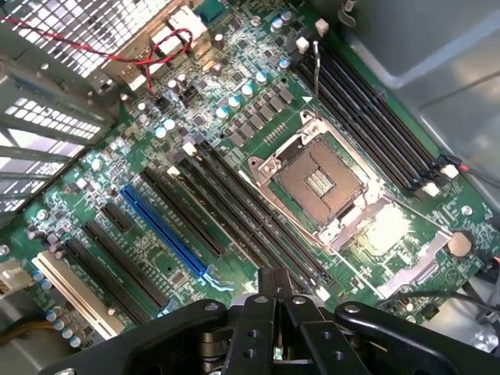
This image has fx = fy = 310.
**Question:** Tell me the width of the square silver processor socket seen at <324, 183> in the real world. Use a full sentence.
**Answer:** The width across the square silver processor socket seen at <324, 183> works out to 8.8 cm.

